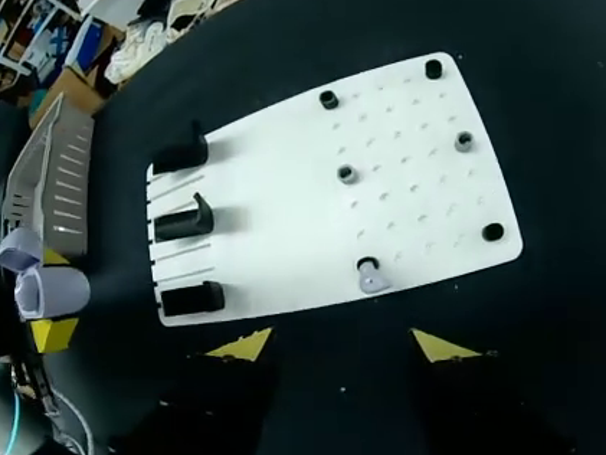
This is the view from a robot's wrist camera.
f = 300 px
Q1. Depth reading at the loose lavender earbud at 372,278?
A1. 0.157 m.

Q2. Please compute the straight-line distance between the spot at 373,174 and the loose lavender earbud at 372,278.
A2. 0.073 m.

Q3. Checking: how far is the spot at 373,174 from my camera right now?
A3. 0.195 m.

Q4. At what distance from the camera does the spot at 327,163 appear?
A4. 0.208 m.

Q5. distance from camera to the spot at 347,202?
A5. 0.199 m.

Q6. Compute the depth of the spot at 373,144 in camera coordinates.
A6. 0.197 m.

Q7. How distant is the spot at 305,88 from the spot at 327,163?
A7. 0.077 m.

